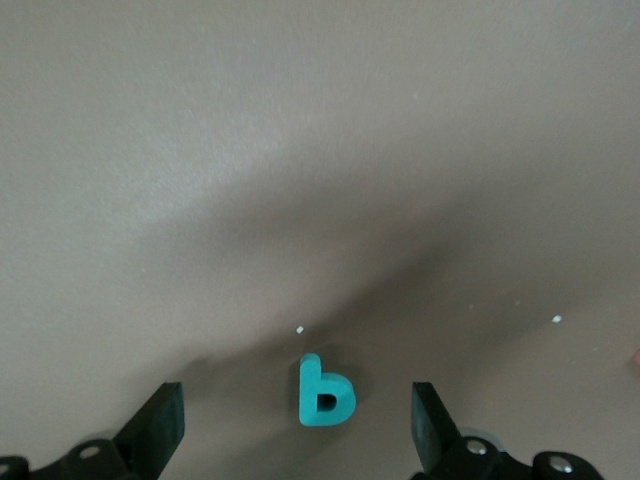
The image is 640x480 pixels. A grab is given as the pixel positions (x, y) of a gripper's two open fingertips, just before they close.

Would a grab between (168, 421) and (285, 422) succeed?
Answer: No

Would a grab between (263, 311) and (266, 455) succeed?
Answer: No

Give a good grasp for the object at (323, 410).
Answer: [[274, 386], [376, 384]]

